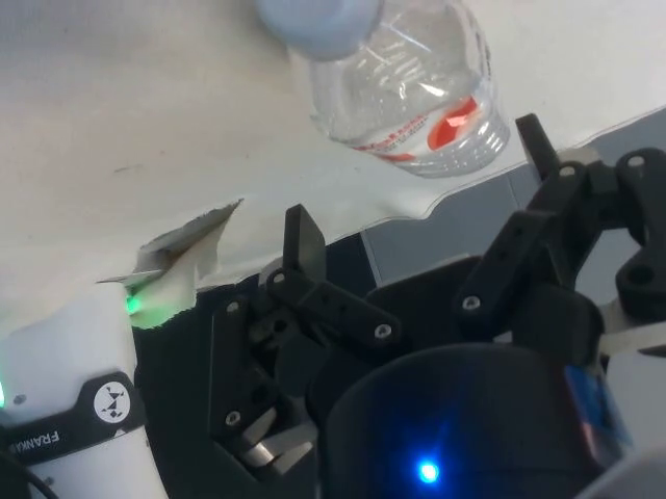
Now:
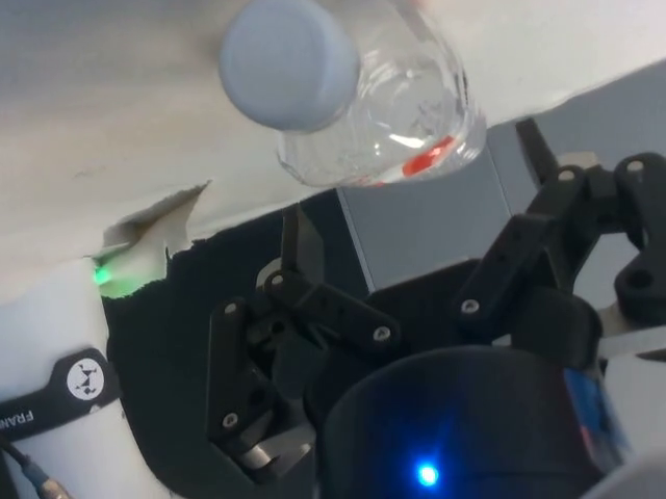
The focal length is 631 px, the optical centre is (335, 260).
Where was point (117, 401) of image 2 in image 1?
[141, 428]
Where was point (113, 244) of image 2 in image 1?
[146, 270]
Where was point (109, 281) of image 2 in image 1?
[140, 310]
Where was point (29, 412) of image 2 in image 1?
[55, 432]
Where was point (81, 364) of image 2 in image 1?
[109, 386]
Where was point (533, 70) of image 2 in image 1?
[557, 95]
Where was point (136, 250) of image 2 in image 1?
[168, 277]
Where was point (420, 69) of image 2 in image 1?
[440, 20]
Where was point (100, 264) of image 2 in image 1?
[132, 293]
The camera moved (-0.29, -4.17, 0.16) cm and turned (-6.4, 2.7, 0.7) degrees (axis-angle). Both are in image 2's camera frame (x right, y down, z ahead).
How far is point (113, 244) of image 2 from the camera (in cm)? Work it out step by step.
In image 1: (146, 270)
Lens distortion: small
Corrected for the turn = (146, 270) rotated by (6.4, -2.7, -0.7) degrees = (112, 201)
Disparity in y = 201 - 244 = -43 px
Pixels from centre = 201 - 260 = -59 px
Depth = (focal length · move down - pixels from centre · move ahead) / disparity = (631 · (-4.17) - (-59) · 0.16) / (-43) = (-2631.27 - (-9.44)) / (-43) = -2621.83 / (-43) = 61.0 cm
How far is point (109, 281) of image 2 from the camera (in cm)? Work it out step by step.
In image 1: (140, 310)
Lens distortion: small
Corrected for the turn = (140, 310) rotated by (6.4, -2.7, -0.7) degrees = (108, 242)
Disparity in y = 242 - 281 = -39 px
Pixels from centre = 242 - 260 = -18 px
Depth = (focal length · move down - pixels from centre · move ahead) / disparity = (631 · (-4.17) - (-18) · 0.16) / (-39) = (-2631.27 - (-2.88)) / (-39) = -2628.39 / (-39) = 67.4 cm
